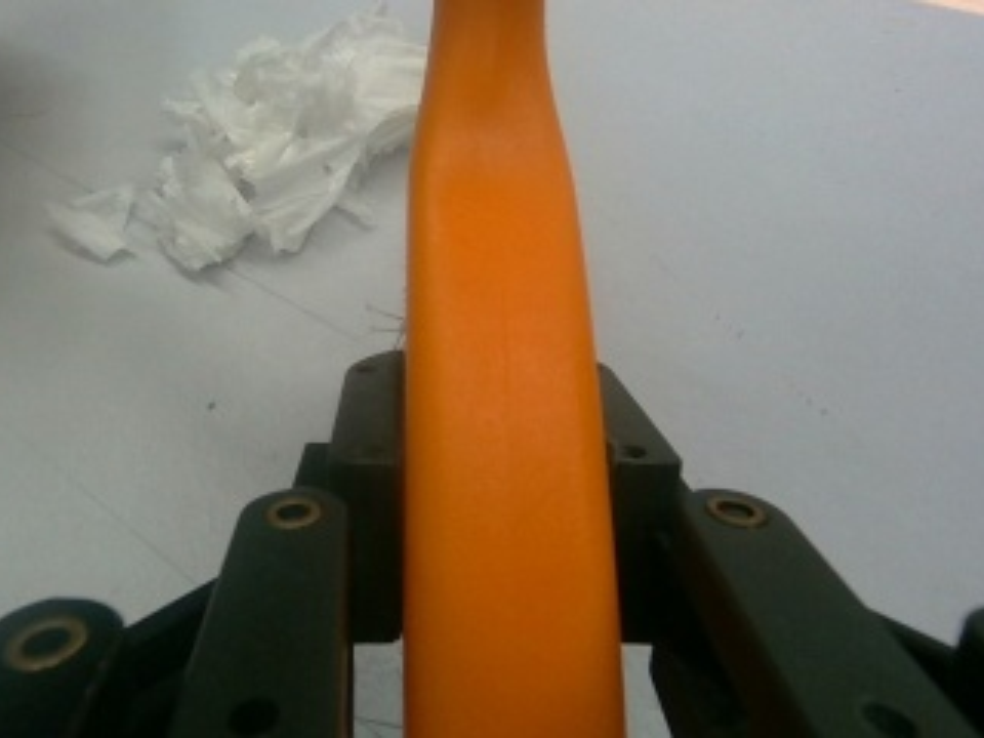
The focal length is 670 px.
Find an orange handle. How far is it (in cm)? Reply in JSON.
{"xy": [511, 598], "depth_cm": 6.8}
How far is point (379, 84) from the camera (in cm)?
27.1
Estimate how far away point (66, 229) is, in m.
0.273
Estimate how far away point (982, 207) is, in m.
0.242
